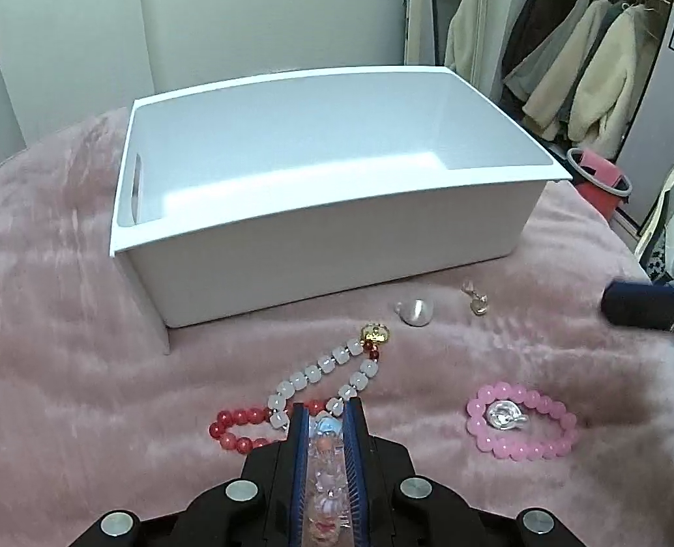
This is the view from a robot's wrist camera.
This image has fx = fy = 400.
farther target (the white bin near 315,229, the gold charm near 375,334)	The gold charm.
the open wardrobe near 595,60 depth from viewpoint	112.2 cm.
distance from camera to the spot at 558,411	23.1 cm.
